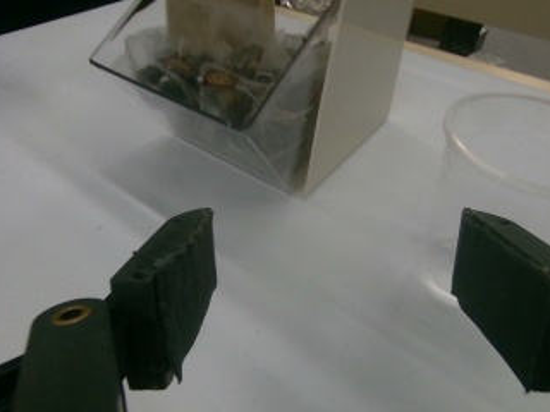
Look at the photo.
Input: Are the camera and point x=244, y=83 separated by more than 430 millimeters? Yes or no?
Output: No
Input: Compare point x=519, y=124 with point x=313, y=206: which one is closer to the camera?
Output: Point x=519, y=124
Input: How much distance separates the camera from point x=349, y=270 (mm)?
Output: 212 millimeters
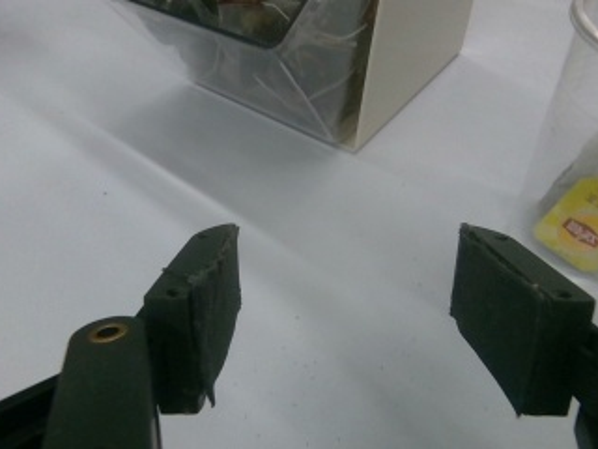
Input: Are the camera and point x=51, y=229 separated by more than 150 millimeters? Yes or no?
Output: Yes
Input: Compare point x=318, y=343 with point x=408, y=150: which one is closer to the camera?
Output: Point x=318, y=343
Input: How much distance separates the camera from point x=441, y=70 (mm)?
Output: 257 millimeters
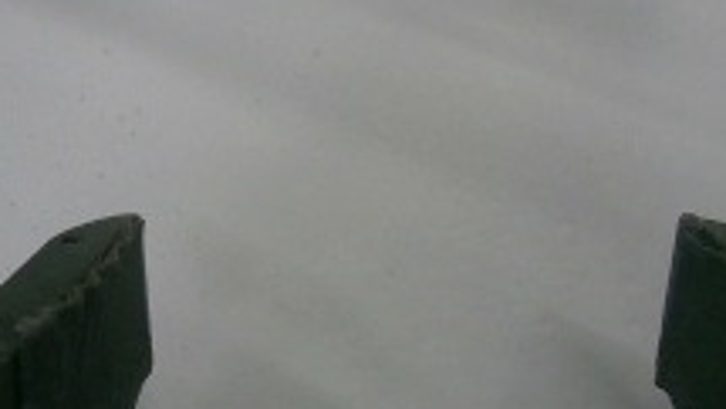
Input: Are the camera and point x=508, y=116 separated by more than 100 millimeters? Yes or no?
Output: Yes
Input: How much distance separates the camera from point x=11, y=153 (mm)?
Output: 143 millimeters
